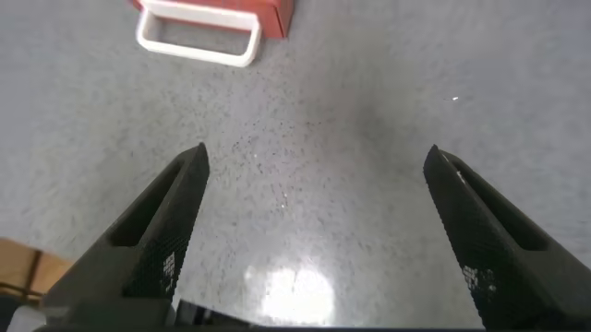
From pixel 358,188 to the drawer at pixel 267,14 it is 22.4cm.
The segment joining pixel 85,187 and pixel 500,46 has a length of 55.7cm.
The distance between the lens and pixel 85,187 is 39.9cm.
